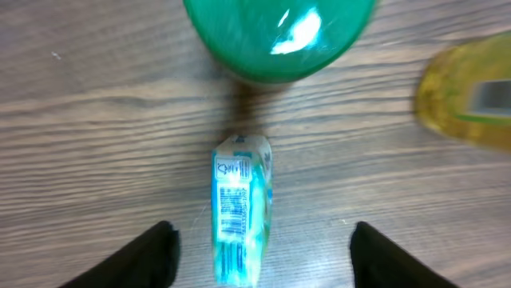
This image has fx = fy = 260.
The yellow bottle at (464, 91) is positioned to the gripper's right.
From where the picture was taken, the small teal packet at (242, 191) is about 5 inches away.
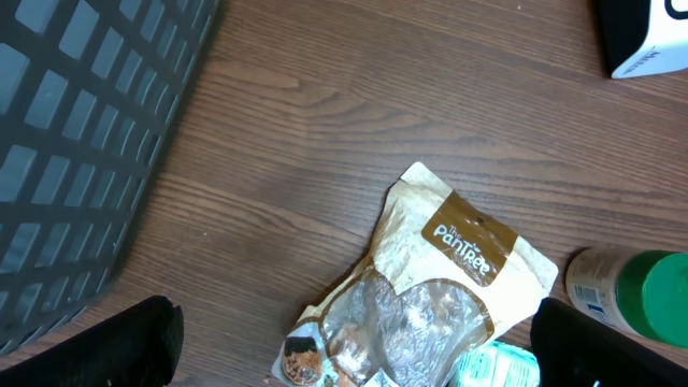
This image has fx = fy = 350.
The white barcode scanner at (643, 23) is positioned to the gripper's right.
From where the picture was taken, the white barcode scanner at (643, 23) is about 12 inches away.
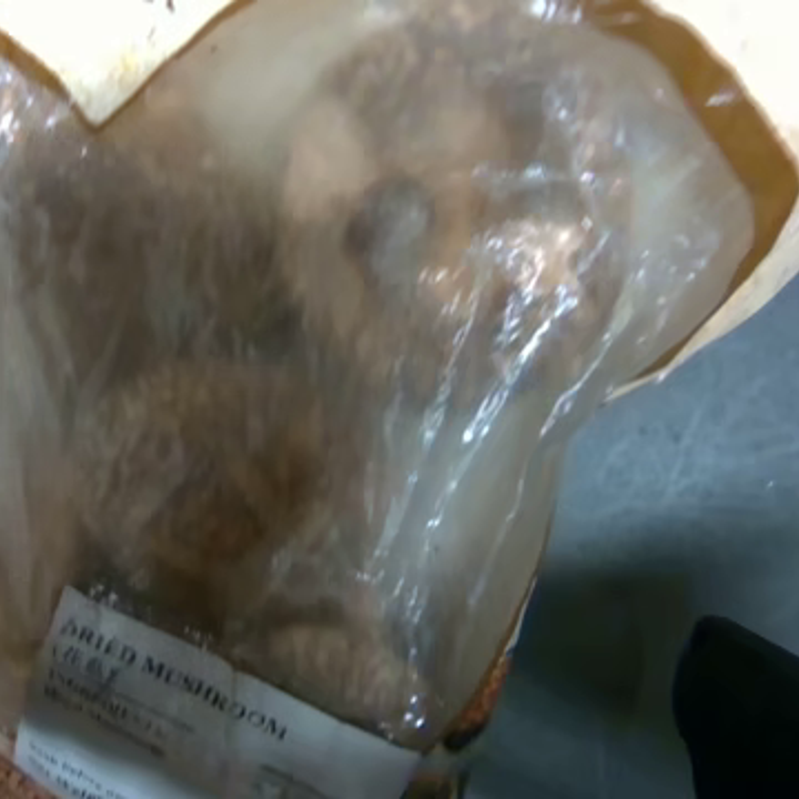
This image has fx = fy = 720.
From where the picture was taken, the food packet at (285, 245) is about 4 inches away.
